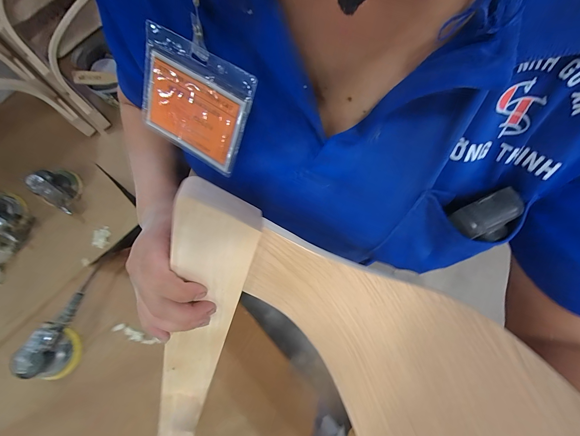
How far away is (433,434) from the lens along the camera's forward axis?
0.201m

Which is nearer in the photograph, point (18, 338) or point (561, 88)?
point (561, 88)

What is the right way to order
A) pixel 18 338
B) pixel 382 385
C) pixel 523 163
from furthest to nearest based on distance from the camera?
pixel 18 338, pixel 382 385, pixel 523 163

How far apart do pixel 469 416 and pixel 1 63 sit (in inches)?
49.45

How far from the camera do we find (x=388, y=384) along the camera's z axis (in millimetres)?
228

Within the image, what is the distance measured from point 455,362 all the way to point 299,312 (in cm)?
13.5

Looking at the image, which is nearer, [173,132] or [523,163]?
[523,163]

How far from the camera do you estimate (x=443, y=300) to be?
0.220 meters

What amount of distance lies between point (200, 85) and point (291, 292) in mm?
194

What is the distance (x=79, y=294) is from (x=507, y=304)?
2.691 feet

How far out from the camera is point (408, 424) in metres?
0.211

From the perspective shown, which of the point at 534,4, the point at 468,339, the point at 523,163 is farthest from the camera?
the point at 468,339

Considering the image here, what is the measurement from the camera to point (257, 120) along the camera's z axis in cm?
19.9

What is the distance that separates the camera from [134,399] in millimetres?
631

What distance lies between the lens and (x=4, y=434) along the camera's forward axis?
60.5cm

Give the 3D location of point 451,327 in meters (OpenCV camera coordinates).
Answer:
(0.134, 0.090, 0.215)

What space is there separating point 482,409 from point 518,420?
0.020 meters

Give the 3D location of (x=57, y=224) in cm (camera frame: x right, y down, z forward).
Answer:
(-69.7, 2.0, 77.7)

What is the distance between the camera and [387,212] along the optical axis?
20.3 cm

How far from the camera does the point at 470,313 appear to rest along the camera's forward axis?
21.0cm

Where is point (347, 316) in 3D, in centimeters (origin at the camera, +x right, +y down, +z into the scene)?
(5.5, 9.4, 24.8)

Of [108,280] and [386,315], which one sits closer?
[386,315]

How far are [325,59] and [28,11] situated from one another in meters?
1.042
